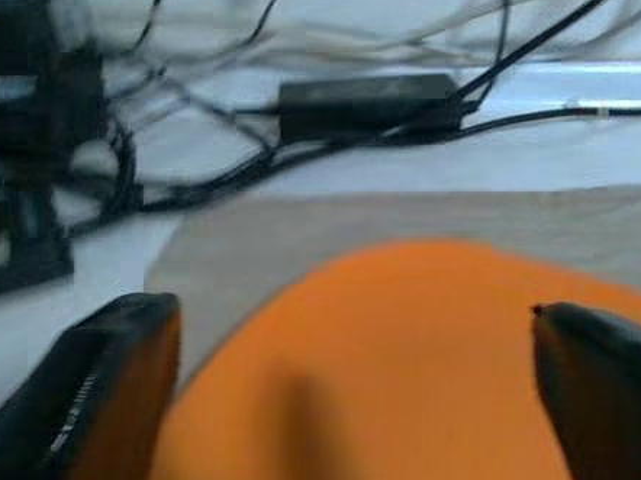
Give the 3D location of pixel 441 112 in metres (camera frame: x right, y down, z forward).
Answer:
(0.087, -0.091, 0.423)

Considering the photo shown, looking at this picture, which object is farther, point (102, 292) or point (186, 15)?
point (186, 15)

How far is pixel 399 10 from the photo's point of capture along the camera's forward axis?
0.445 meters

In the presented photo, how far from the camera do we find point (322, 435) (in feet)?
0.642

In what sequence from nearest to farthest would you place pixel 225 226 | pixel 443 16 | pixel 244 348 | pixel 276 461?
pixel 276 461, pixel 244 348, pixel 225 226, pixel 443 16

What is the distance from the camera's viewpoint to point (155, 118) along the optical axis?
476mm

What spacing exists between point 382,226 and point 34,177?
21.5cm

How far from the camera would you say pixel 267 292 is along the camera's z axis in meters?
0.278

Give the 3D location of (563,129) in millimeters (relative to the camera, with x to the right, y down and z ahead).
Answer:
(179, -80, 434)

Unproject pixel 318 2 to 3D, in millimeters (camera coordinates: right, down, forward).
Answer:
(-2, -180, 449)

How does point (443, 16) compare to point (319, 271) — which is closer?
point (319, 271)

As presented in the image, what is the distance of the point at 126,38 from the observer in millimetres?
467

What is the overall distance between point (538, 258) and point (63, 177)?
0.930 ft

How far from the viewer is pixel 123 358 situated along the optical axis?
0.236ft

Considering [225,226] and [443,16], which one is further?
[443,16]

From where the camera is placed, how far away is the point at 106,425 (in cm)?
6.5

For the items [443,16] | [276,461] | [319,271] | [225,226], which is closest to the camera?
[276,461]

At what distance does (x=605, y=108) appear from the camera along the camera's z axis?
0.446m

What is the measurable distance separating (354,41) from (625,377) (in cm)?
41.8

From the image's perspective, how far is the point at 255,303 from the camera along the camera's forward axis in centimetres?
27.0

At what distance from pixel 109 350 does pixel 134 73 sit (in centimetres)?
45.2

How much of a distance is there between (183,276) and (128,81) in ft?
0.833

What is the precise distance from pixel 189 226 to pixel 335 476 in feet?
0.640
